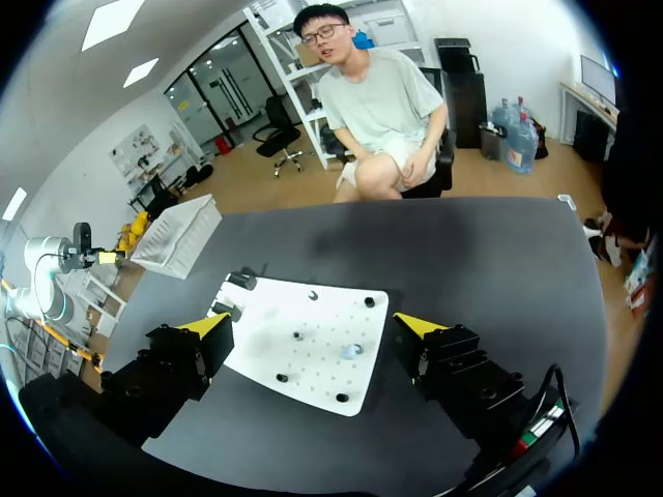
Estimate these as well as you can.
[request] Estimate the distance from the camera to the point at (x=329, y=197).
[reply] Approx. 178.5 centimeters.
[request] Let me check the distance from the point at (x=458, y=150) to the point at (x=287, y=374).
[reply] Approx. 214.7 centimeters.
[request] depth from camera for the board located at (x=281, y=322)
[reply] Approx. 29.2 centimeters.
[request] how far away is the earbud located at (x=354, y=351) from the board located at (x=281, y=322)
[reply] Approx. 11.8 centimeters.
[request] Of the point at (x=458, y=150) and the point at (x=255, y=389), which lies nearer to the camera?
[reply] The point at (x=255, y=389).
